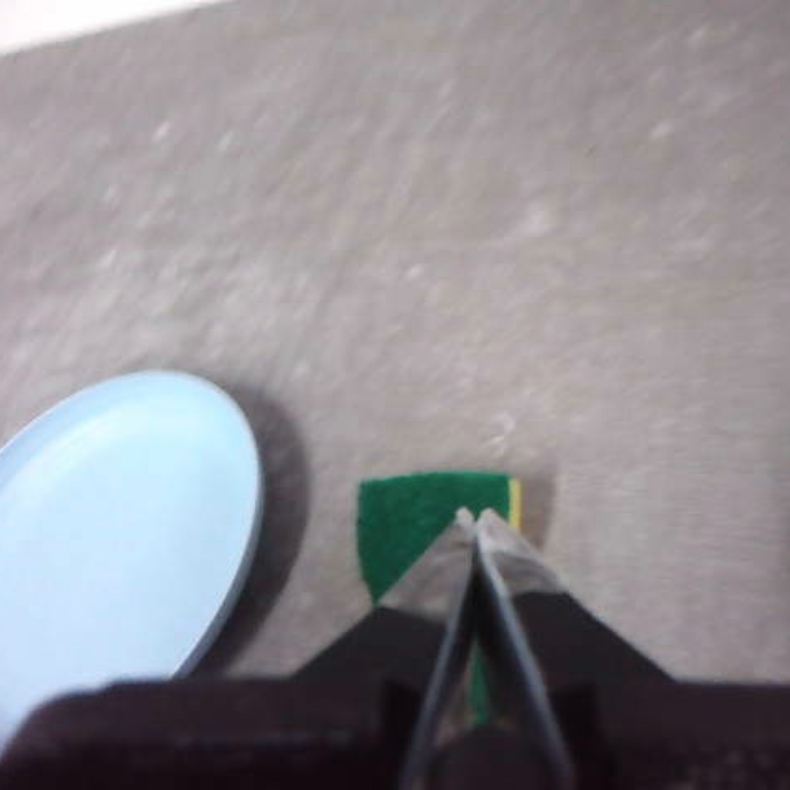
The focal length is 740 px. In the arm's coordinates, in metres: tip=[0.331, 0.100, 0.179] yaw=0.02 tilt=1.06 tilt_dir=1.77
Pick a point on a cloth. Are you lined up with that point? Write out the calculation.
Cloth: pixel (417, 519)
Spot straight below the gripper: (614, 753)
Gap right in the picture ≈ -0.065 m
Gap up in the picture ≈ 0.081 m
Picture right, in the arm's axes = (cos(yaw), sin(yaw)) = (cos(0.02), sin(0.02)) = (1.000, 0.020)
Picture up, in the arm's axes = (-sin(yaw), cos(yaw)) = (-0.020, 1.000)
Move = gap right × picture right + gap up × picture up = -0.065 × (1.000, 0.020) + 0.081 × (-0.020, 1.000) = (-0.067, 0.080) m
Goal = tip + move = (0.331, 0.100) + (-0.067, 0.080) = (0.264, 0.180) m
Length of the move = √((-0.067)² + 0.080²) = 0.104 m
Lined up (within 0.02 m)? 0.104 ≥ 0.02, so no
